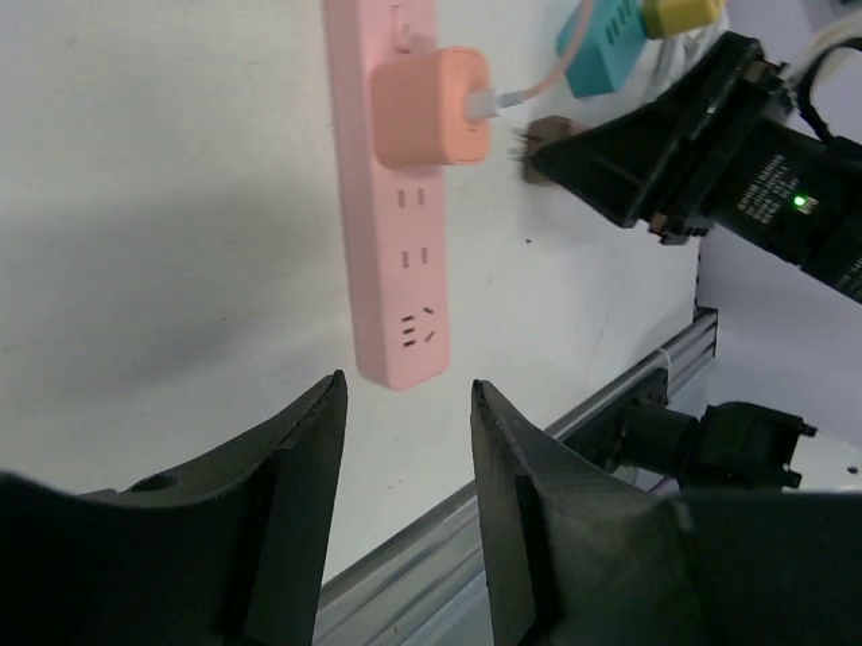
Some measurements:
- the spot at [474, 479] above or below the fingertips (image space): below
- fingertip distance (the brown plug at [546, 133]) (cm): 25
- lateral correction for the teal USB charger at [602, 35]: right
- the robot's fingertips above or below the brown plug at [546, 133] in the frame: below
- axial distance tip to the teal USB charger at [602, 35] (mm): 277
